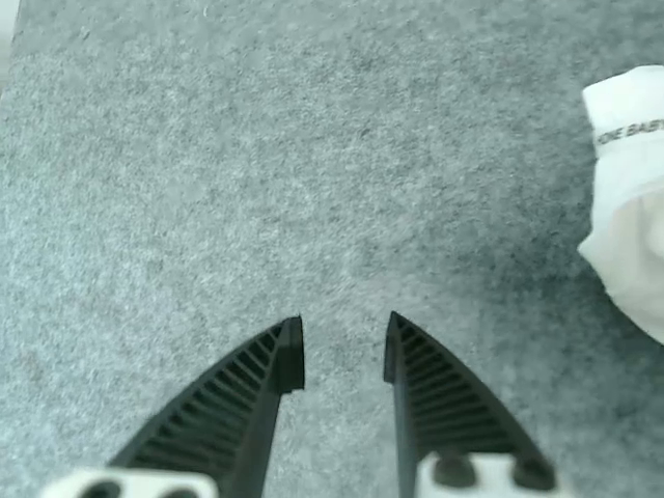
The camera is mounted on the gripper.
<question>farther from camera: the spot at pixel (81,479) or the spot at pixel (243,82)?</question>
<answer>The spot at pixel (243,82).</answer>
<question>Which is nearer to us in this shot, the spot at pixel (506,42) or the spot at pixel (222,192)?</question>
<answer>The spot at pixel (506,42).</answer>
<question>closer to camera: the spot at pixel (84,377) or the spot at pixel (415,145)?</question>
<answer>The spot at pixel (415,145).</answer>
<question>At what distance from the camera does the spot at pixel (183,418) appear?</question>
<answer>0.091 m.</answer>
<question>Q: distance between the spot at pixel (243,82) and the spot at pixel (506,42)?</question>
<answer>0.144 m.</answer>
